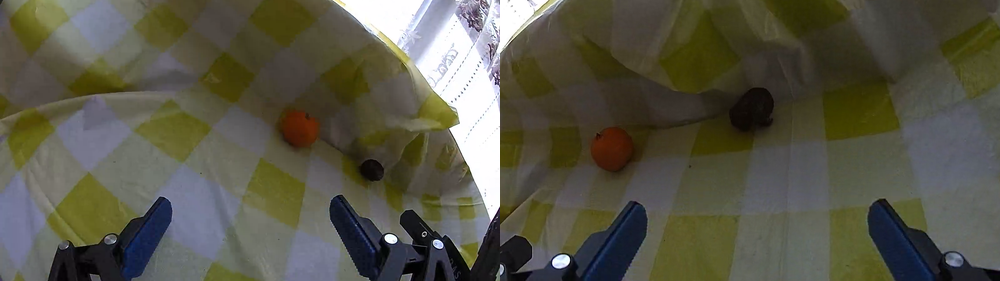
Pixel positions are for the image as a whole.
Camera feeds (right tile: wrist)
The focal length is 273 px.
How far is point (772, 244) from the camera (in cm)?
14.9
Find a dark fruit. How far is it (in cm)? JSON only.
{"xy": [751, 115], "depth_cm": 21.2}
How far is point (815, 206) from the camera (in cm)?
15.9
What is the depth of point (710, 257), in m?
0.153
